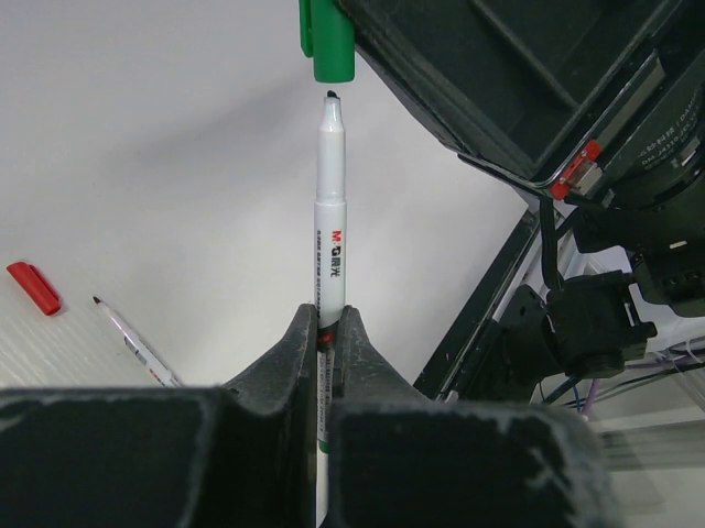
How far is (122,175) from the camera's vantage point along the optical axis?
364mm

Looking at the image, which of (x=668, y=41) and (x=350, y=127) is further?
(x=350, y=127)

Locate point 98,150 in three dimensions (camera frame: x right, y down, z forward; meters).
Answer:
(-0.215, -0.100, 0.364)

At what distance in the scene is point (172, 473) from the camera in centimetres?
3.1

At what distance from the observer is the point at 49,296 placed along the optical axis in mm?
293

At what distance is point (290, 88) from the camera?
509mm

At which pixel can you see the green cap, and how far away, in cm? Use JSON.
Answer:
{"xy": [327, 43], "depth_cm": 10.7}

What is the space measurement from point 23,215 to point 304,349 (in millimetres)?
319

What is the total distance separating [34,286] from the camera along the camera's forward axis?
0.956 ft

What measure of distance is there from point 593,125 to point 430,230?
0.391 meters

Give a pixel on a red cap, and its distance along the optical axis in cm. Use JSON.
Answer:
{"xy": [33, 288], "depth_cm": 29.1}

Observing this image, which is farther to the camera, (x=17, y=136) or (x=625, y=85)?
(x=17, y=136)

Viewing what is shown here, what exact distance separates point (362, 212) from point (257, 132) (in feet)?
0.463

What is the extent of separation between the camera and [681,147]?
0.158m

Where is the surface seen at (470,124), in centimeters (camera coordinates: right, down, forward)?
(3.4, -4.1, 12.3)

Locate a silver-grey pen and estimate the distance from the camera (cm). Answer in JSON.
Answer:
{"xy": [331, 220], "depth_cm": 12.4}

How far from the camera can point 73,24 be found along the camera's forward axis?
40.6 centimetres

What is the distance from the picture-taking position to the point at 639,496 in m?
0.807

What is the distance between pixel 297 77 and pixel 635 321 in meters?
0.442
